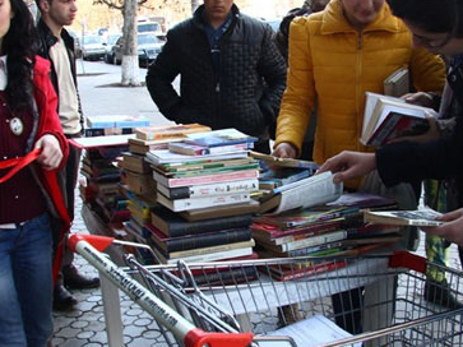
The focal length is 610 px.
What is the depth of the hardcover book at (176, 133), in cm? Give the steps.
Edges: (134, 134), (210, 129)
Actual size ≈ 28.2 cm
Apparent size = sqrt((210 - 134)^2 + (134 - 129)^2) = 76 px
Distance = focal length * actual size / apparent size = 610 * 28.2 / 76 = 226.3 cm
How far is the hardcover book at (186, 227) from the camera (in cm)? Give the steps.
Edges: (151, 217), (251, 224)
Actual size ≈ 31.7 cm
Apparent size = sqrt((251 - 151)^2 + (224 - 217)^2) = 100 px
Distance = focal length * actual size / apparent size = 610 * 31.7 / 100 = 193.4 cm
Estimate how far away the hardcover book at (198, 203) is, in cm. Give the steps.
Edges: (156, 200), (251, 200)
Actual size ≈ 29.4 cm
Apparent size = 251 - 156 = 95 px
Distance = focal length * actual size / apparent size = 610 * 29.4 / 95 = 188.8 cm
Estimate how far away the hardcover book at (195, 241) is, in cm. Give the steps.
Edges: (151, 242), (251, 238)
Actual size ≈ 31.2 cm
Apparent size = sqrt((251 - 151)^2 + (242 - 238)^2) = 100 px
Distance = focal length * actual size / apparent size = 610 * 31.2 / 100 = 190.3 cm
